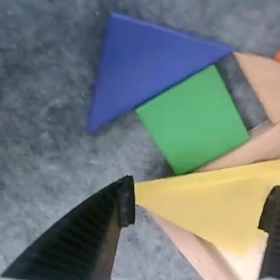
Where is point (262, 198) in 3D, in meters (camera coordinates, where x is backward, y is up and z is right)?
(-0.143, -0.026, 0.055)

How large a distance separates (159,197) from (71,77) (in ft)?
0.213

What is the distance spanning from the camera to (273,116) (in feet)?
0.449

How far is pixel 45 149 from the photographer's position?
0.494 feet

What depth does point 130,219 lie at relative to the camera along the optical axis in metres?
0.119

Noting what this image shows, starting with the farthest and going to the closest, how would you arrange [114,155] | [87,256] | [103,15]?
[114,155] → [103,15] → [87,256]

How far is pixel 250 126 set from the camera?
5.78 inches

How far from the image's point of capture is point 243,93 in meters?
0.142

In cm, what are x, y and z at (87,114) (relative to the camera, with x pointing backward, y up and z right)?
(-14.4, 1.2, -2.4)

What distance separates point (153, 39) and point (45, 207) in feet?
0.320

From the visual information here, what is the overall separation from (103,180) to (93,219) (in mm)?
52

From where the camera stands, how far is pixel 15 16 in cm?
13.1

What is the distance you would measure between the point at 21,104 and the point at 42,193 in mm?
45

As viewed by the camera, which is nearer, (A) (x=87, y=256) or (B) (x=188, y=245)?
(A) (x=87, y=256)

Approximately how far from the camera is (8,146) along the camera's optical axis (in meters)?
0.150

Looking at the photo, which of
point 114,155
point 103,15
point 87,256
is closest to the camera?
point 87,256

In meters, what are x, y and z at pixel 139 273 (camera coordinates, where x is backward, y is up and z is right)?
(-0.175, -0.073, -0.001)

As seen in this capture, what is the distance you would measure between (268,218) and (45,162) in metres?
0.101

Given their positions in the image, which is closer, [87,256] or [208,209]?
[87,256]

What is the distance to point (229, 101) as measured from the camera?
0.442 feet

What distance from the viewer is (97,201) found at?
11.2 cm

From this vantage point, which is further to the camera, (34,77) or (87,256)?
(34,77)

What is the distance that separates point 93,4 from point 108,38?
0.016 metres
